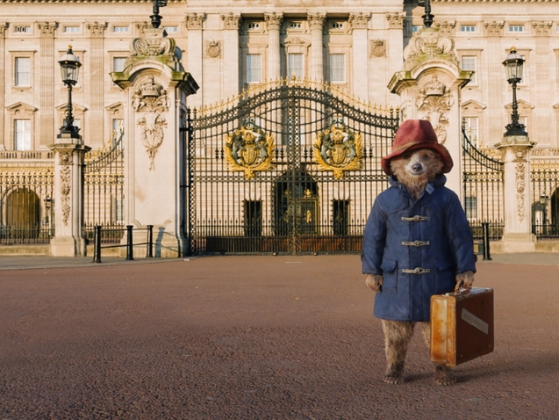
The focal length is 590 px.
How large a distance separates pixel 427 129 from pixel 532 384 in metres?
1.94

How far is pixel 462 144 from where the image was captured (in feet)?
50.6

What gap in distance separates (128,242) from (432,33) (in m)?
9.25

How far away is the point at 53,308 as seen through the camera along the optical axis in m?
7.36

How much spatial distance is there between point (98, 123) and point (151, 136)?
33.7 meters

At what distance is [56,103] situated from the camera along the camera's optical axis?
4662 cm

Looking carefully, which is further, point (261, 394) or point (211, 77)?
point (211, 77)

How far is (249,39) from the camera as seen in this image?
44711mm

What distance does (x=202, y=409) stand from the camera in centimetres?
367

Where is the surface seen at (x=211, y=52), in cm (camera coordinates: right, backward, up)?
(-508, -4361, 1170)

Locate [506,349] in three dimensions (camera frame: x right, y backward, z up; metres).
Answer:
(2.02, -5.21, -1.23)

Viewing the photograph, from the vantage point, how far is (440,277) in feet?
13.2

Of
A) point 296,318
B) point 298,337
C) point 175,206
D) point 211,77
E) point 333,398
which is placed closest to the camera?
point 333,398

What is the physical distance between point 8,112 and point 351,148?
38870mm

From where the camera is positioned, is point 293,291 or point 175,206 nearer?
point 293,291

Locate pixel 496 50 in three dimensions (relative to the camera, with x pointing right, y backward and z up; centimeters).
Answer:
(1706, -4628, 1253)

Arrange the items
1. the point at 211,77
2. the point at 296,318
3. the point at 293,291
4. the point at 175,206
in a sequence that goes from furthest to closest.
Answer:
the point at 211,77 → the point at 175,206 → the point at 293,291 → the point at 296,318

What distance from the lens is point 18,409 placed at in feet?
12.1

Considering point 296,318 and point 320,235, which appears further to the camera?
point 320,235

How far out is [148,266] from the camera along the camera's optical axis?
41.9 ft

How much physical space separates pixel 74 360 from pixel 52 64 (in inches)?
1840

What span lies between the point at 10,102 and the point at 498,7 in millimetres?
39430

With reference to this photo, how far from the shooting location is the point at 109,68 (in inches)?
1842
